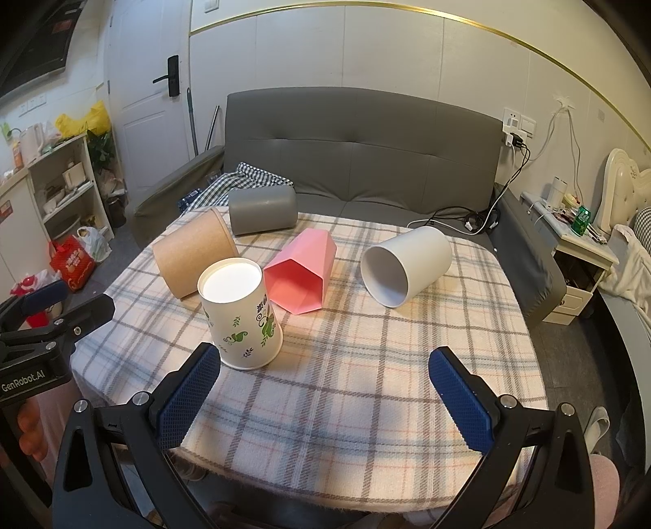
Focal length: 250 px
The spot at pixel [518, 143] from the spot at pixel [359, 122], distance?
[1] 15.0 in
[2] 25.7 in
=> 2
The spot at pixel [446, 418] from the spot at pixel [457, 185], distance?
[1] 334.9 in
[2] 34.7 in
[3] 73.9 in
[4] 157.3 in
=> 2
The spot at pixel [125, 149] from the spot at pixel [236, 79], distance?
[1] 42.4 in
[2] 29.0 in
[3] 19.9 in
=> 1
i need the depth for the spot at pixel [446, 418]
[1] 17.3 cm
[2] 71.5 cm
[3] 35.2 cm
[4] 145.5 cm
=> 1
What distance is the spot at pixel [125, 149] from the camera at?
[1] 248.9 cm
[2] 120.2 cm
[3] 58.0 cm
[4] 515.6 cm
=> 2
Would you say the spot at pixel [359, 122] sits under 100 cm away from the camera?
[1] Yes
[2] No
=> 1
